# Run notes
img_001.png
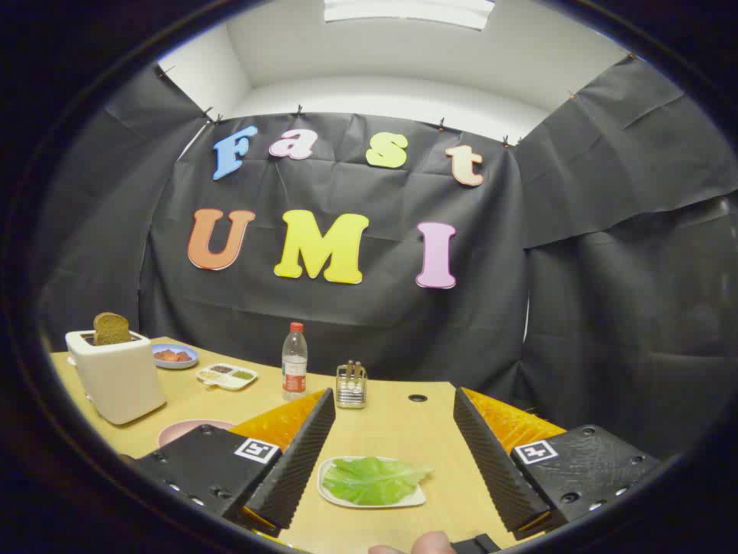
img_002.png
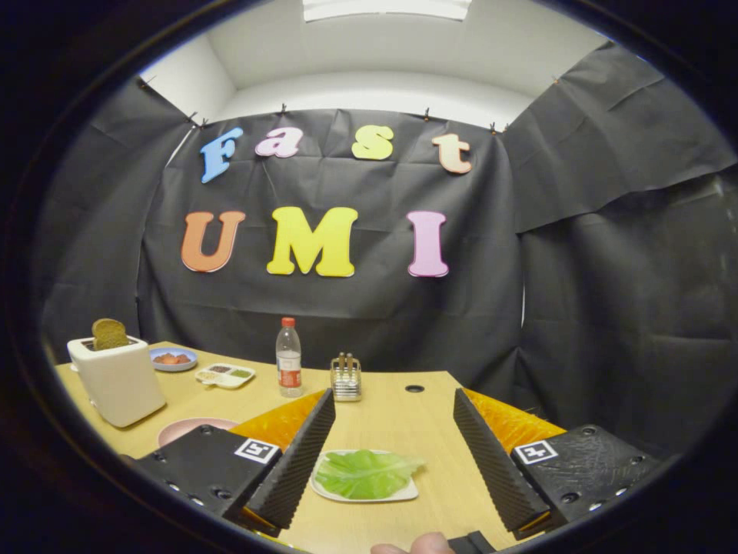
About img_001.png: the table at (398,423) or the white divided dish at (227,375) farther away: The white divided dish.
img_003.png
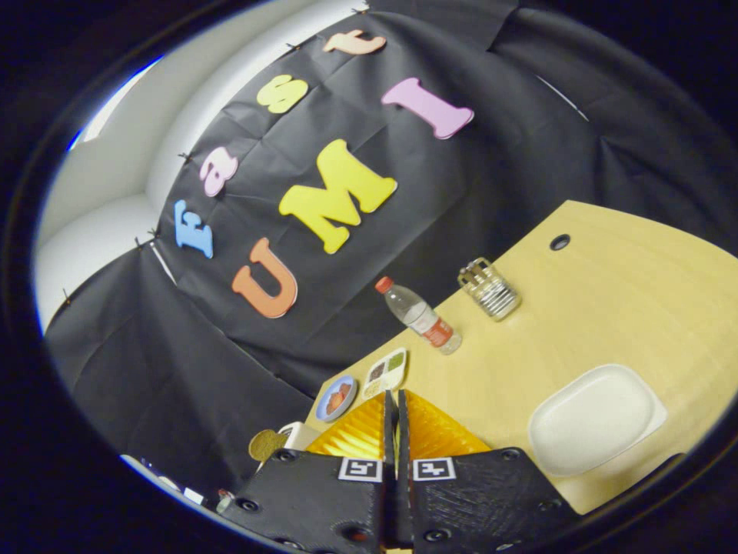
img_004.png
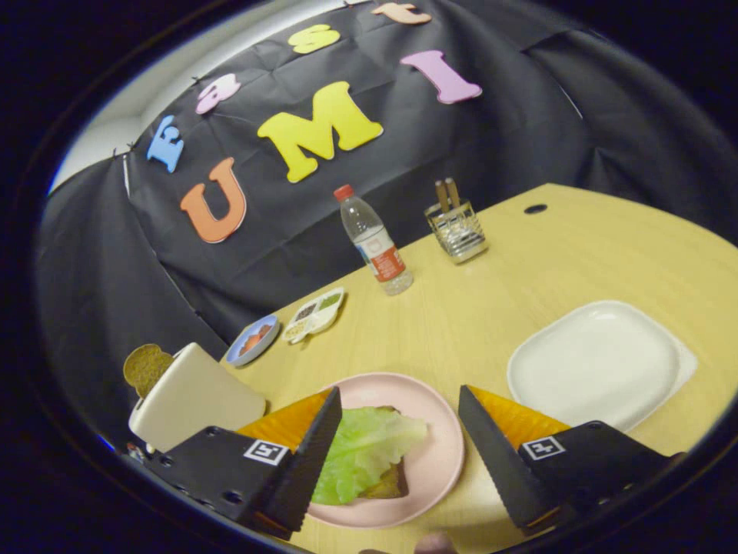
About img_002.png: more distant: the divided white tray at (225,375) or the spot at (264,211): The spot at (264,211).
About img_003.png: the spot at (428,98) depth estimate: 0.596 metres.
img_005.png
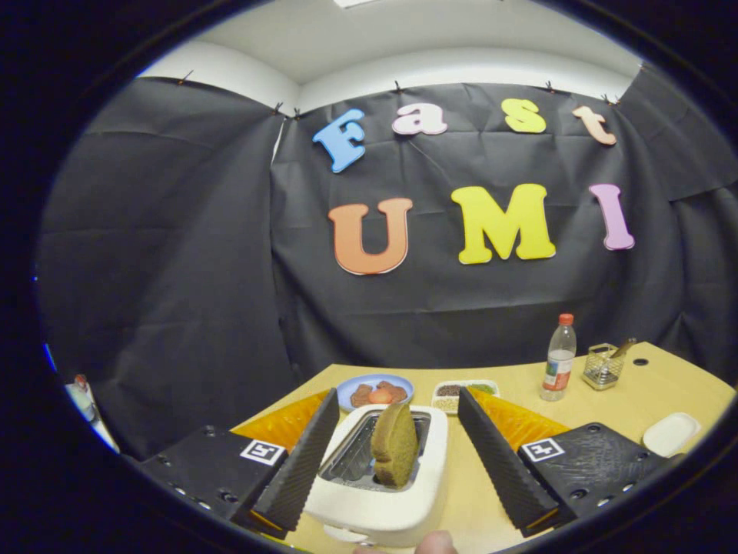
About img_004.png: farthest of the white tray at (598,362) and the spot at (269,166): The spot at (269,166).
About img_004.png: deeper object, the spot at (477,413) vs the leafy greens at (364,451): The leafy greens at (364,451).
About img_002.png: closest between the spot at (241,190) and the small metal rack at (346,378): The small metal rack at (346,378).
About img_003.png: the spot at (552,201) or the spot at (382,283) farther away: The spot at (552,201).
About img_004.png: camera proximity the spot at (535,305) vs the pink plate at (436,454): The pink plate at (436,454).
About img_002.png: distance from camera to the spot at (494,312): 0.932 metres.
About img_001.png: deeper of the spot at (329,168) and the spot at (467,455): The spot at (329,168).
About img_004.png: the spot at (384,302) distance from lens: 0.458 metres.
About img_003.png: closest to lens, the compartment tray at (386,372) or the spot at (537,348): The spot at (537,348).
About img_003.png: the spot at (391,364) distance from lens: 0.639 metres.
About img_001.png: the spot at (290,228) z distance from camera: 0.997 metres.
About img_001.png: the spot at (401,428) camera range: 0.410 metres.
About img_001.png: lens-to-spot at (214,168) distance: 0.976 metres.
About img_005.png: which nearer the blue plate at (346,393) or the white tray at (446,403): The white tray.
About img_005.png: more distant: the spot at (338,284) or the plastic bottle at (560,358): The spot at (338,284).
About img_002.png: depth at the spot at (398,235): 1.005 metres.
